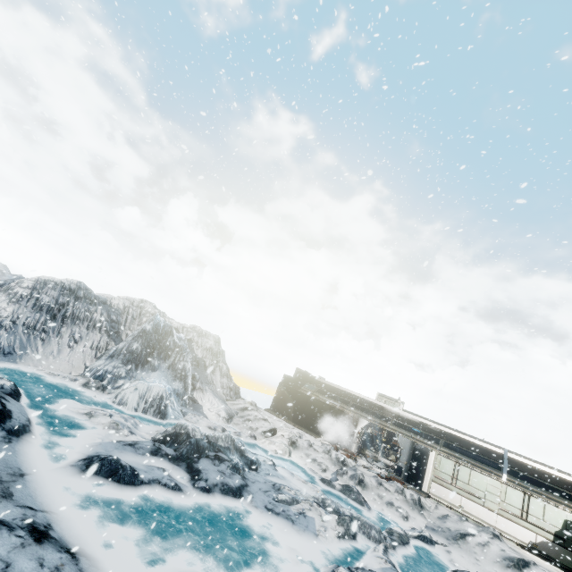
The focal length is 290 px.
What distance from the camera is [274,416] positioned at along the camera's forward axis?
1029 inches

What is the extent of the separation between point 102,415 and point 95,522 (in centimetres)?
647

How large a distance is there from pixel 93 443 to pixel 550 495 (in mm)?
24392

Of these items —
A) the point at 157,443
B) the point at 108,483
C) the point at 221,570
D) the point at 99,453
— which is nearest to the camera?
the point at 221,570

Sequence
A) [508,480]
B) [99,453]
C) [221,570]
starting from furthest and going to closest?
[508,480]
[99,453]
[221,570]

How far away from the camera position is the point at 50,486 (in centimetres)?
746

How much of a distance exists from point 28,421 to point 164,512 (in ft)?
18.6

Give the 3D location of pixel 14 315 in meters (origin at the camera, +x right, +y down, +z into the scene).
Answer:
(-15.66, 1.73, 16.52)

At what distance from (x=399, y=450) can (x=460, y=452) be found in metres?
9.43

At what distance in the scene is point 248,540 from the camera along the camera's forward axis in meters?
8.89

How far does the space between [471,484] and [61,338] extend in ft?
91.6

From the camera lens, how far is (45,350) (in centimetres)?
1703

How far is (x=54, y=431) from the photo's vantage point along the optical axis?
10469mm

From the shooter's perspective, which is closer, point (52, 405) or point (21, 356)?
point (52, 405)

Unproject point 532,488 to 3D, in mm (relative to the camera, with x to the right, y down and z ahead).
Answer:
(14905, 12254, 17312)

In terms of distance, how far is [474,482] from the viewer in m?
18.3

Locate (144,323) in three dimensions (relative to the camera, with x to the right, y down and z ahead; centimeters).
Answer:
(-1220, 319, 2462)

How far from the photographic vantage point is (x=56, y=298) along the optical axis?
19000mm

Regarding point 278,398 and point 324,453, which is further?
point 278,398

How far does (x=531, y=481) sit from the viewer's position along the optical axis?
21781mm

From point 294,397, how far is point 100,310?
712 inches

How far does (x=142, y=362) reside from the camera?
19.8m
